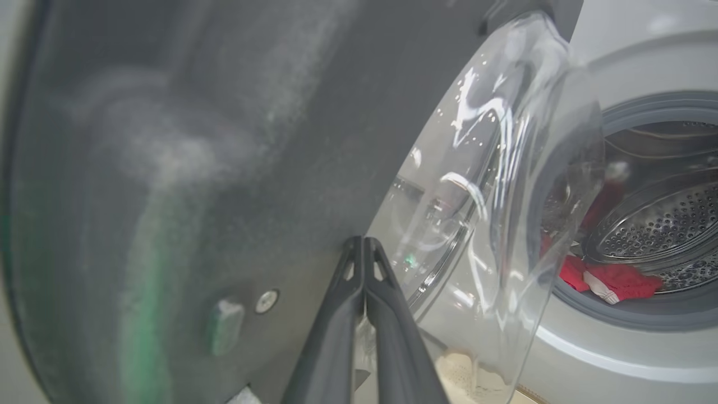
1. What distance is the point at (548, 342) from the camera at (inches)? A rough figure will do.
The camera is 17 inches from the point at (548, 342).
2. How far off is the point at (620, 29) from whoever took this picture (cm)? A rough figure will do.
It's about 27 centimetres away.
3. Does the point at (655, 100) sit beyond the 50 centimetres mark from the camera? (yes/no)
no
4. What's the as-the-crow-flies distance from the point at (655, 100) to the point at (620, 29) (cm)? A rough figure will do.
9 centimetres or so.
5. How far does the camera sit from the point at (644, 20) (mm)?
257 millimetres or so.
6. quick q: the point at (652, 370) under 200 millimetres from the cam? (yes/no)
no
